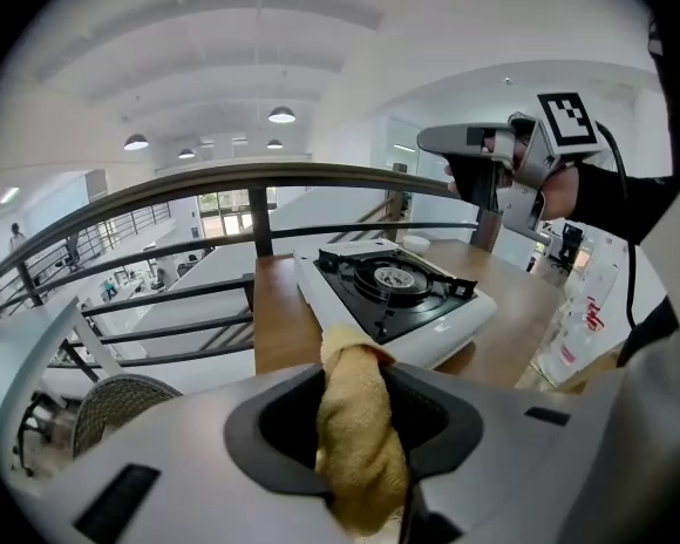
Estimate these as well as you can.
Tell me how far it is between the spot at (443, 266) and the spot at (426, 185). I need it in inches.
17.6 inches
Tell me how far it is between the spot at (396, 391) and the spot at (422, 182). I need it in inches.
34.5 inches
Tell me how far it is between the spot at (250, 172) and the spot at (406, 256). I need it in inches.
20.1 inches
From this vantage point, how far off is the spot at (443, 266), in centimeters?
52.9 centimeters
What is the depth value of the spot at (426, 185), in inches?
28.9 inches
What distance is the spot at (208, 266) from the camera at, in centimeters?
182.7 centimeters
